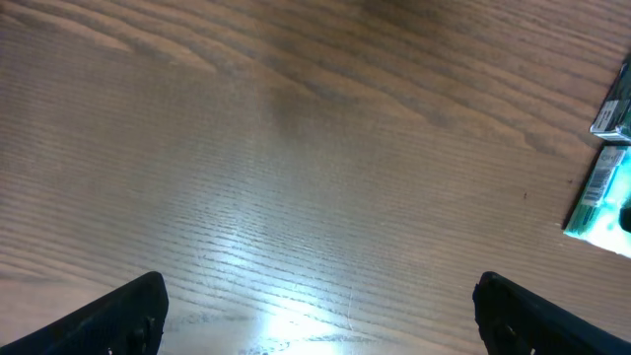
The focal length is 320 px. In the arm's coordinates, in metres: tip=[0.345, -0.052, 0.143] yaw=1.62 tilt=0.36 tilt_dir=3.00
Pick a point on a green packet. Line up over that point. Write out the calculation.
Green packet: at (598, 221)
Where the gripper would land: (302, 201)
Offset right in the picture ~ 0.218 m
Offset up in the picture ~ -0.011 m
Picture right, in the arm's axes = (cos(yaw), sin(yaw)) = (cos(1.62), sin(1.62)) = (-0.049, 0.999)
Picture up, in the arm's axes = (-sin(yaw), cos(yaw)) = (-0.999, -0.049)
Move = offset right * picture right + offset up * picture up = 0.218 * (-0.049, 0.999) + (-0.011) * (-0.999, -0.049) = (0.000, 0.218) m
Goal = tip + move = (0.345, -0.052) + (0.000, 0.218) = (0.345, 0.166) m
Length of the move = sqrt(0.000**2 + 0.218**2) = 0.218 m
Lined up before the move (within 0.02 m)? 0.218 >= 0.02, so no
